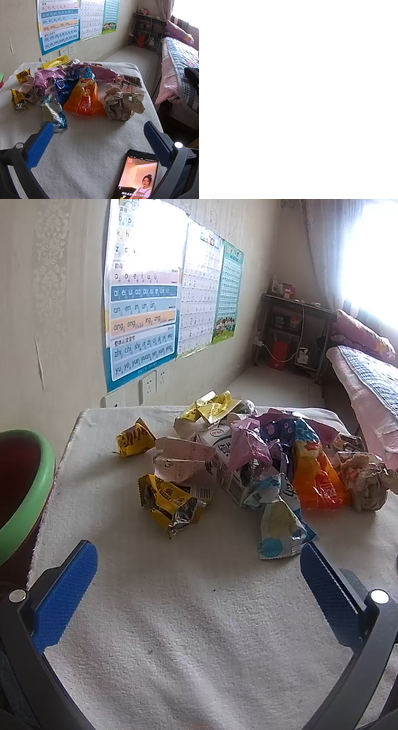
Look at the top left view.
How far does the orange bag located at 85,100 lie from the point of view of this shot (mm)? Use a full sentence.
The orange bag located at 85,100 sits 261 millimetres from the camera.
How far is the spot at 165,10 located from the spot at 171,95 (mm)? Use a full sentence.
The real-world distance between the spot at 165,10 and the spot at 171,95 is approximately 2307 millimetres.
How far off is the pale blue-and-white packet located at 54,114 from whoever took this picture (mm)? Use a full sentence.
The pale blue-and-white packet located at 54,114 appears at a camera distance of 225 millimetres.
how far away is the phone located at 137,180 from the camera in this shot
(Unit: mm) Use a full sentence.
The distance from the camera to the phone located at 137,180 is 156 millimetres.
